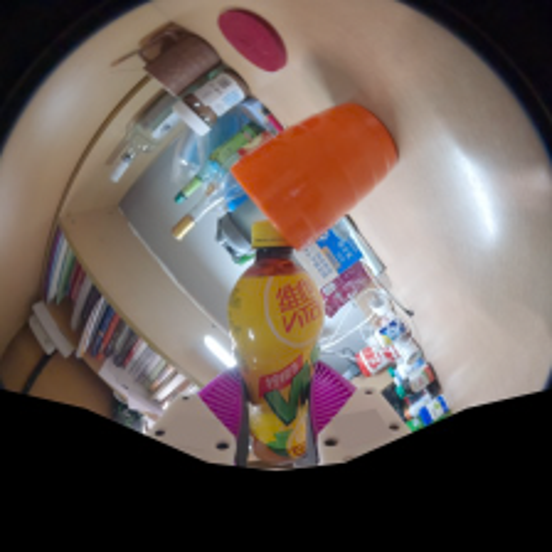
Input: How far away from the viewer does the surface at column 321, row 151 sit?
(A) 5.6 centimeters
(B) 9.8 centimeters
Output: (B)
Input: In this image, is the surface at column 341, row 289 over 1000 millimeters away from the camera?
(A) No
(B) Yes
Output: (A)
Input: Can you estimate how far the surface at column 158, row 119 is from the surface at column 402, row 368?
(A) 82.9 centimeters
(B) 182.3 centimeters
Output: (A)
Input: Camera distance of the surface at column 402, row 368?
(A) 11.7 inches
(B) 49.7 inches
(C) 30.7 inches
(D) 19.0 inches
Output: (D)
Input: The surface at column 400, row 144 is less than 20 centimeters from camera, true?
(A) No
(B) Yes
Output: (B)
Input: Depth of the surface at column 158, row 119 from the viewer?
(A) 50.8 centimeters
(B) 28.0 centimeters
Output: (B)
